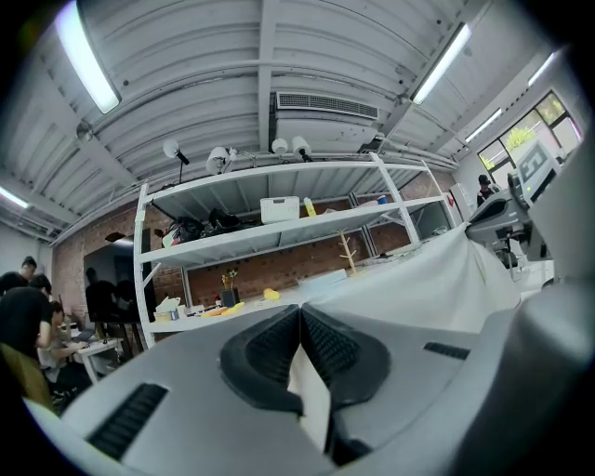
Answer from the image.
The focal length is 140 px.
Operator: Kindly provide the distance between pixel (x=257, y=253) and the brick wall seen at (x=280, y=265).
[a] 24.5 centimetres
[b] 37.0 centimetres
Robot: [a]
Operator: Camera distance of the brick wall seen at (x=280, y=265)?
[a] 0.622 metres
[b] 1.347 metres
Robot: [b]
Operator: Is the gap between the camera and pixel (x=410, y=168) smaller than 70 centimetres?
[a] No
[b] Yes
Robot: [a]
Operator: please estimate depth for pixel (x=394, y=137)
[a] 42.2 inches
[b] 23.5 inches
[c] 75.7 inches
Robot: [c]
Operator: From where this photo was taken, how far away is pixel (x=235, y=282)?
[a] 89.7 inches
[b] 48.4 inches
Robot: [b]
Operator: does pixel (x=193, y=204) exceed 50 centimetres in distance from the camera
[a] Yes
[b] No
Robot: [a]
